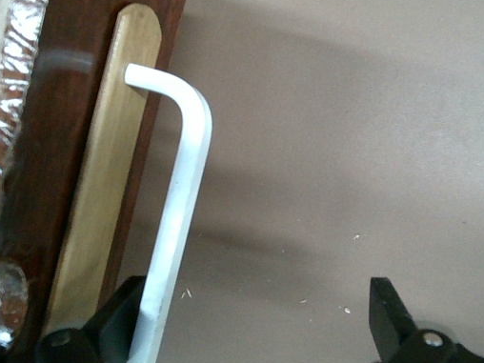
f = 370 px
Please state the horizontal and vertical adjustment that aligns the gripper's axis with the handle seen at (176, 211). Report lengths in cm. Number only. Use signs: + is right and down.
(-2.5, -4.8)
